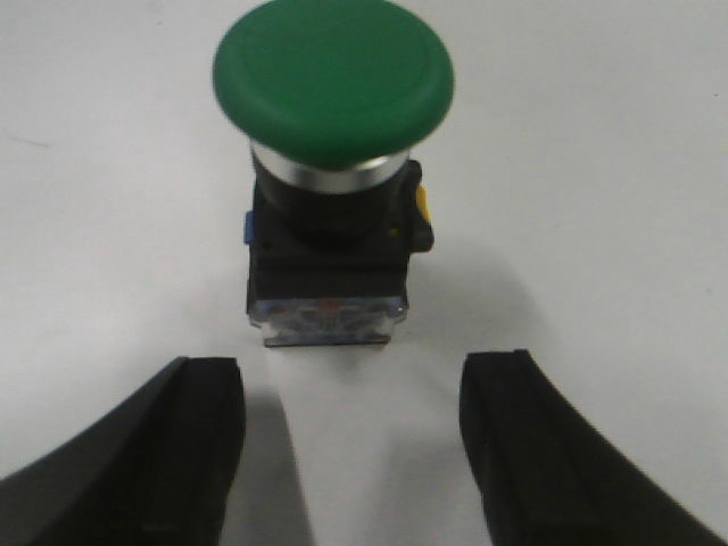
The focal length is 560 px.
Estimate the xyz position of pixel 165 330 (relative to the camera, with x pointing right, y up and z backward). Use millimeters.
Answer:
(-46, -21, -143)

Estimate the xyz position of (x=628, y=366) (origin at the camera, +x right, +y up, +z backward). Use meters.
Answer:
(0.072, -0.030, -0.145)

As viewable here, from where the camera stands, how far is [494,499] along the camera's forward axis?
88 mm

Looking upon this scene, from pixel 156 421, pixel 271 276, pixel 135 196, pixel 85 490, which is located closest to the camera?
pixel 85 490

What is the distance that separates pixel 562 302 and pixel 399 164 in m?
0.08

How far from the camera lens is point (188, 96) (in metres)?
0.19

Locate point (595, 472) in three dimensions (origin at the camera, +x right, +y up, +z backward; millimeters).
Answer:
(33, -30, -77)

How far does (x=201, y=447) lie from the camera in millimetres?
89

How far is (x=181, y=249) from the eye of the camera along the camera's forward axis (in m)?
0.16

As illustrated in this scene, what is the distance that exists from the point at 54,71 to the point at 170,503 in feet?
0.54

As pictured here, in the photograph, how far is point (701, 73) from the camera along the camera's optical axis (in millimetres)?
209

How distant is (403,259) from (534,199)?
0.07m

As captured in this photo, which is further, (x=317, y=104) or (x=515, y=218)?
(x=515, y=218)

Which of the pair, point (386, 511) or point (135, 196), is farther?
point (135, 196)

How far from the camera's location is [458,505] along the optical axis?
12.6cm

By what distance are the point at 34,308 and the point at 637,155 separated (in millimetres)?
185

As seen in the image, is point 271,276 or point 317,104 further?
point 271,276

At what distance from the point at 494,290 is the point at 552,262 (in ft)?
0.07

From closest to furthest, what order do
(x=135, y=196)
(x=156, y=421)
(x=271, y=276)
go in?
1. (x=156, y=421)
2. (x=271, y=276)
3. (x=135, y=196)

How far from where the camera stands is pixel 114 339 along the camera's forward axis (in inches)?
5.53

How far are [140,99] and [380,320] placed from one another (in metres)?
0.11

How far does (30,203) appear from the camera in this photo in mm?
161

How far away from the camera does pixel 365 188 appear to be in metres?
0.10
